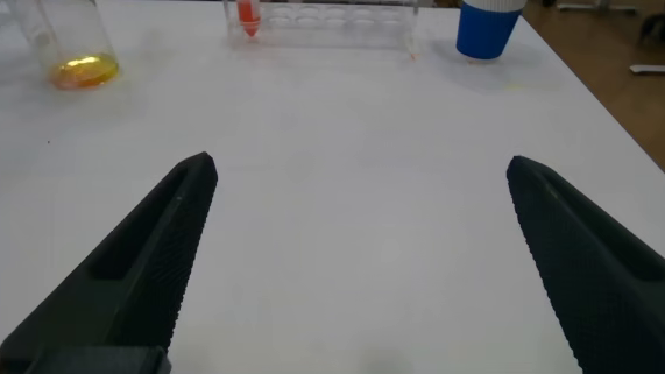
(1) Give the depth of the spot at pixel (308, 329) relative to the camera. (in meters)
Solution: It's roughly 0.233 m from the lens.
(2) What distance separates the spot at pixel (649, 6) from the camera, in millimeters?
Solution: 2738 mm or so.
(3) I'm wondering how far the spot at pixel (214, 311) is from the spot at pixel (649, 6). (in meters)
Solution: Roughly 3.748 m.
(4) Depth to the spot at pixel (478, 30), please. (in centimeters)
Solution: 45.0 cm or so.
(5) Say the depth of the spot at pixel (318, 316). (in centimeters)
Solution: Maybe 23.9 cm.
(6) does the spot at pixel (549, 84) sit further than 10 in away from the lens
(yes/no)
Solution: Yes.
